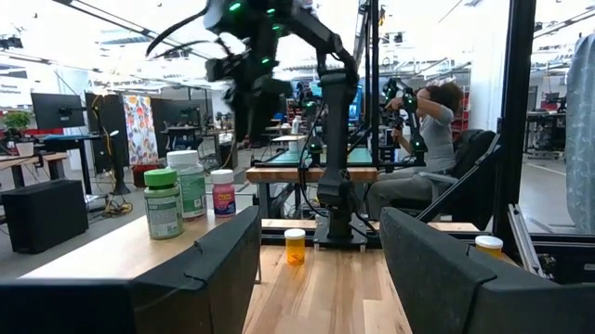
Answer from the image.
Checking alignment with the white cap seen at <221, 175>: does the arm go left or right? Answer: Left.
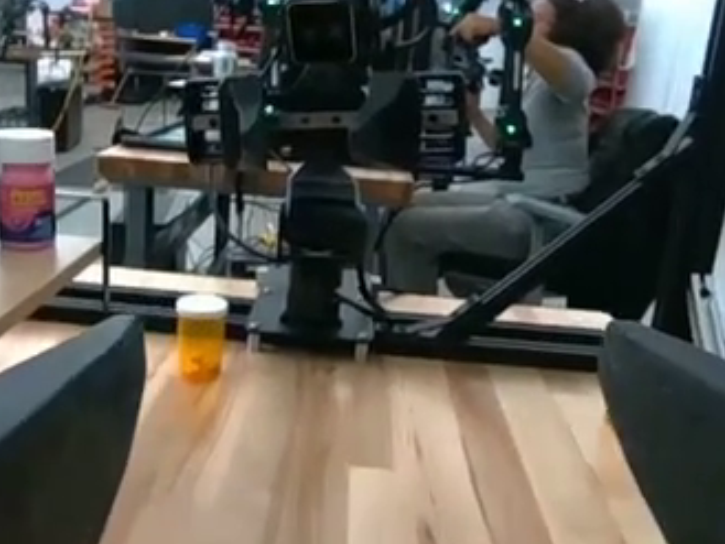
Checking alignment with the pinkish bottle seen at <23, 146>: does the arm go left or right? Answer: Left.
